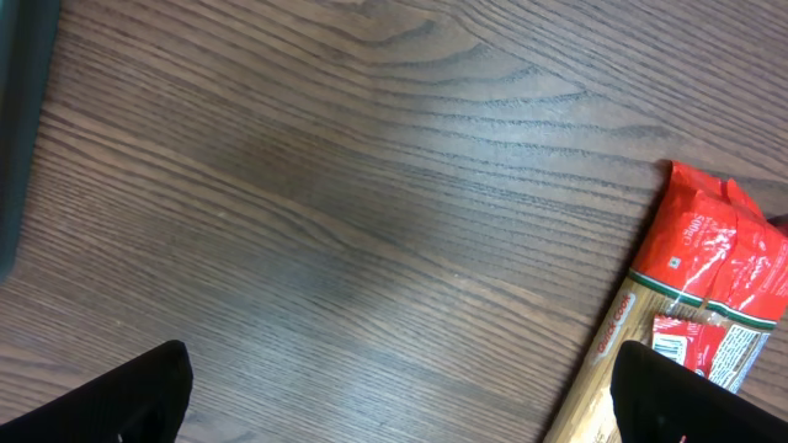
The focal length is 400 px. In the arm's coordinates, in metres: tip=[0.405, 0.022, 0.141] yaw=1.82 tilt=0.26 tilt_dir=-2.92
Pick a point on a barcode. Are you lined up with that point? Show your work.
Barcode: pixel (669, 343)
Spot straight below the gripper: (392, 231)
Offset right in the image: about 0.150 m
Offset up in the image: about -0.053 m
Image right, in the arm's axes = (cos(yaw), sin(yaw)) = (cos(1.82), sin(1.82)) = (-0.247, 0.969)
Image up, in the arm's axes = (-sin(yaw), cos(yaw)) = (-0.969, -0.247)
Move = offset right * image right + offset up * image up = 0.150 * (-0.247, 0.969) + (-0.053) * (-0.969, -0.247) = (0.014, 0.158) m
New position = tip + move = (0.405, 0.022) + (0.014, 0.158) = (0.419, 0.180) m
Length of the move = sqrt(0.014^2 + 0.158^2) = 0.159 m
Lined up (within 0.02 m)? 0.159 >= 0.02, so no
